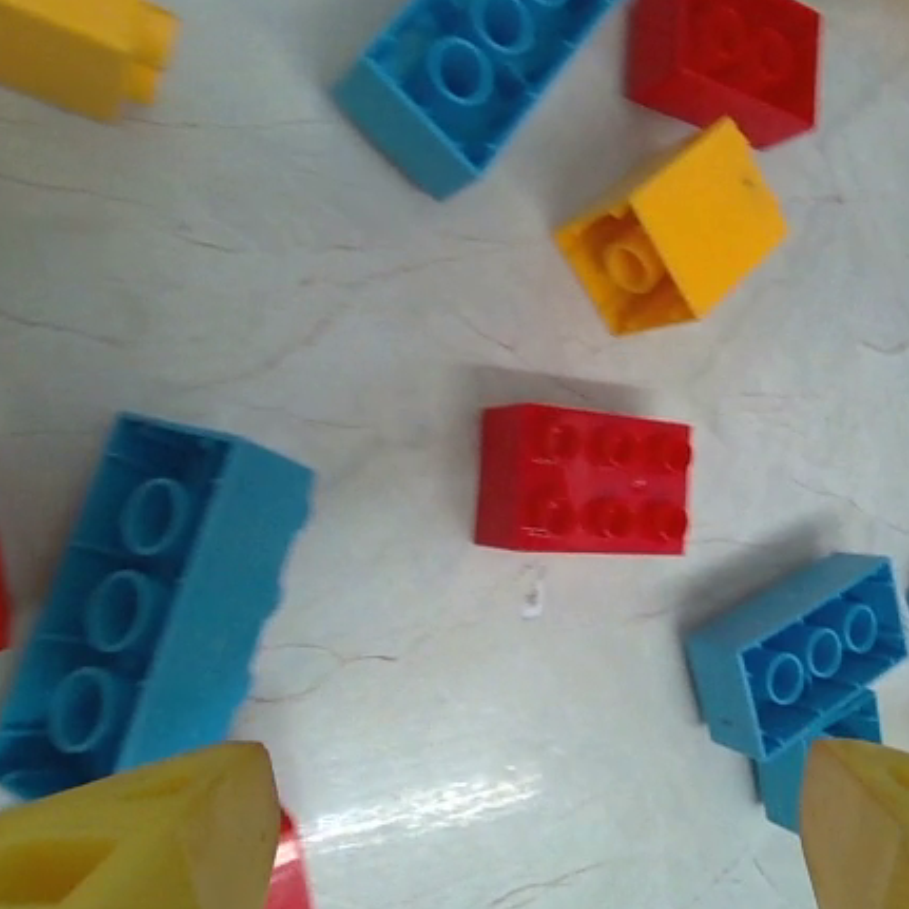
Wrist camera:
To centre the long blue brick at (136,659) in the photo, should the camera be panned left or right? Left
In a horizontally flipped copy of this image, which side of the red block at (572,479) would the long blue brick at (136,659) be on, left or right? Right
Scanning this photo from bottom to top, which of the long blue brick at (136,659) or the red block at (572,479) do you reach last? The red block
